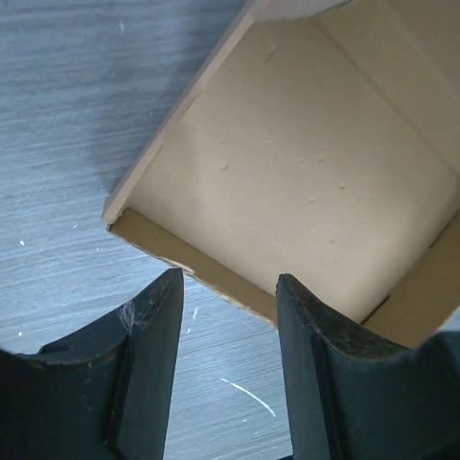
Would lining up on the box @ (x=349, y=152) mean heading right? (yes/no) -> yes
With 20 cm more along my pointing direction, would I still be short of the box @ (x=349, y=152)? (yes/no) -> no
